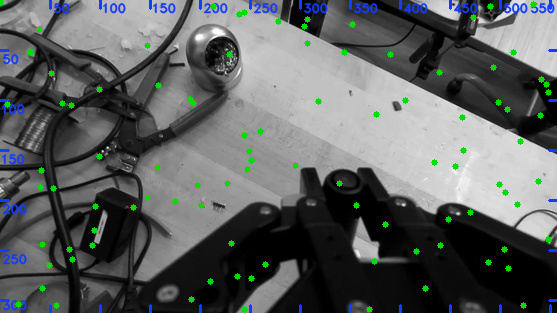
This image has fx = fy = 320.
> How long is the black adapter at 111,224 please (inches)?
2.9 inches
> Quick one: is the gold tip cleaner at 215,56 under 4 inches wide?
Yes
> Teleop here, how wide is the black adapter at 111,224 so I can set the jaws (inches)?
1.8 inches
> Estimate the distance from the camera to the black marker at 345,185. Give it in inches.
5.7 inches
